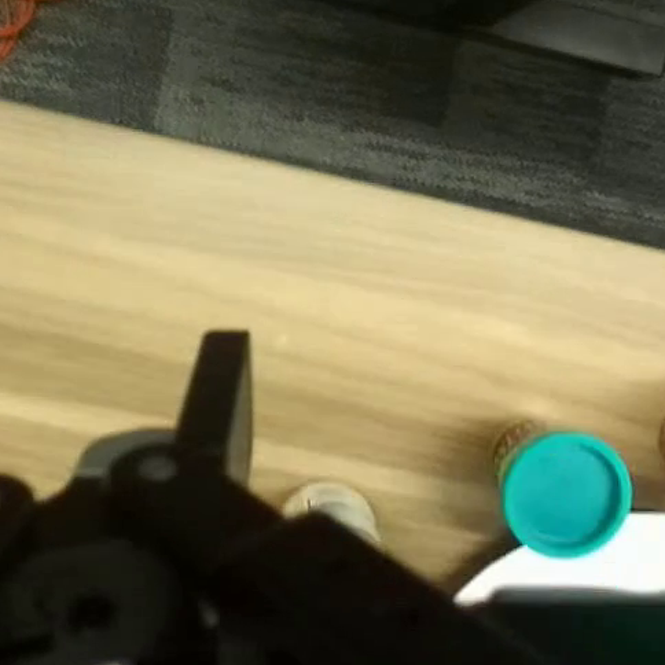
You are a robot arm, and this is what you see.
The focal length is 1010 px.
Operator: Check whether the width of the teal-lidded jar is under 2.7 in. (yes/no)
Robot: yes
